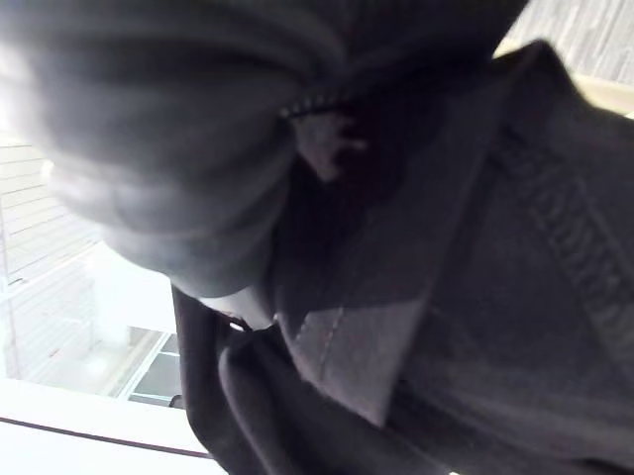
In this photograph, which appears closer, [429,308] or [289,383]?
[429,308]

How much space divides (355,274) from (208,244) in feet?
0.105

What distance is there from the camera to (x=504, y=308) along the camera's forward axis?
0.061 m

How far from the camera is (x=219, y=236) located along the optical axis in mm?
65

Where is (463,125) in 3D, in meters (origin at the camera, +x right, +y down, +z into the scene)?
(0.033, -0.026, 0.064)

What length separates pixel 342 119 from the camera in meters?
0.073

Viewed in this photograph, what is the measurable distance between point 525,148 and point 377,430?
7.6 cm

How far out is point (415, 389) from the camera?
6.6 centimetres

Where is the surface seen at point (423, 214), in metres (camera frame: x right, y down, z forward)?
(0.025, -0.008, 0.065)

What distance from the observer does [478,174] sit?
63 millimetres

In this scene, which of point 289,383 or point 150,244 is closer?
point 150,244

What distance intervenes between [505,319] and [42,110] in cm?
8.7

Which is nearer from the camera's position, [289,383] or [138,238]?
[138,238]

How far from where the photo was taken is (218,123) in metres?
0.051

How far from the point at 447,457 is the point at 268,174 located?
0.073 meters

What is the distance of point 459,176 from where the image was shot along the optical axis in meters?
0.063

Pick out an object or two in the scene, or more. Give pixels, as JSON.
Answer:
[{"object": "dark cloth", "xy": [436, 298]}]

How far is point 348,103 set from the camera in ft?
0.235
